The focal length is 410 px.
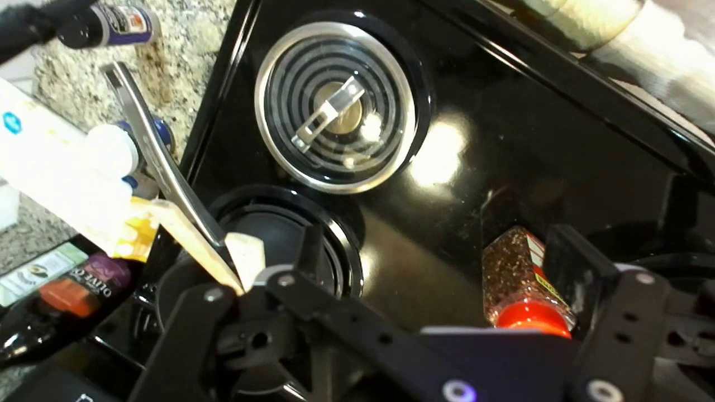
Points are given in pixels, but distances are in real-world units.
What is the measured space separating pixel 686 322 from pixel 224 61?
17.83 inches

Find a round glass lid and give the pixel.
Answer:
(296, 62)

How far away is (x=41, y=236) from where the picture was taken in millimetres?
715

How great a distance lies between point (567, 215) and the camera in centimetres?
42.2

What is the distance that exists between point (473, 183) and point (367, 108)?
0.14 m

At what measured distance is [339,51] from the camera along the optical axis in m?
0.40

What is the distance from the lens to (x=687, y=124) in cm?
43.7

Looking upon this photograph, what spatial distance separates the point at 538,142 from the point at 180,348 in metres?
0.39

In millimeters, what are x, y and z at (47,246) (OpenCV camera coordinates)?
(-548, 77, 719)

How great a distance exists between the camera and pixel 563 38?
0.44 metres

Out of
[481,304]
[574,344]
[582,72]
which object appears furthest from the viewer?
[481,304]

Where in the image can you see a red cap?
(530, 316)

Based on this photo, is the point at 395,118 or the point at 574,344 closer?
the point at 574,344

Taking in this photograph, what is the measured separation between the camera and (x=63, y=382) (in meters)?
0.50

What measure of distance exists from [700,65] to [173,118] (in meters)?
0.60

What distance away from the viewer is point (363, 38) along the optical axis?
0.39m

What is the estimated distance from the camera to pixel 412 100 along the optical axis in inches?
15.70

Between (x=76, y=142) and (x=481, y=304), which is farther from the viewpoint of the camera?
(x=76, y=142)

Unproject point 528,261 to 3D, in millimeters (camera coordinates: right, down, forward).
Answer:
(152, 53, 371)
